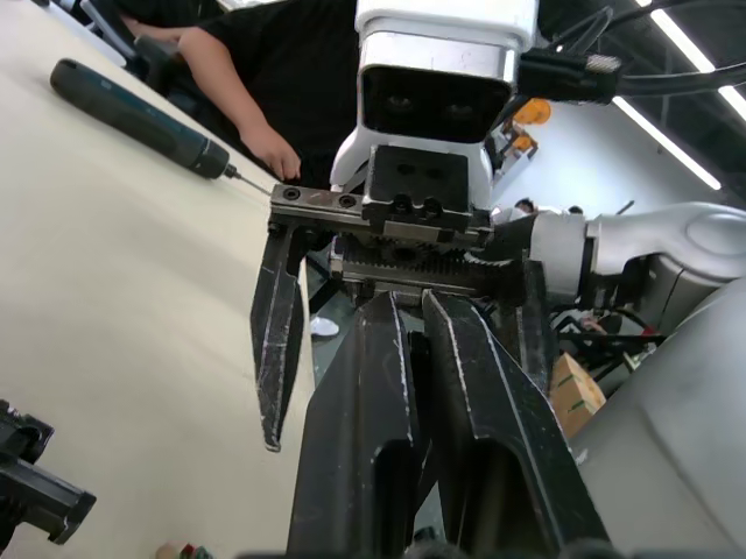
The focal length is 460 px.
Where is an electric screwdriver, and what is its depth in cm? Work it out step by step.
Location: (141, 117)
Opposite edges: (151, 147), (169, 116)
Span in pixels = √((169 - 151)² + (147 - 116)²) = 36 px
True span ≈ 3.7 cm
Depth = focal length × true span / span in pixels = 460 × 3.7 / 36 = 47.3 cm
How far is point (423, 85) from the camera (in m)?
0.110
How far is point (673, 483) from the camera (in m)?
0.210
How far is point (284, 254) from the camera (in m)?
0.154
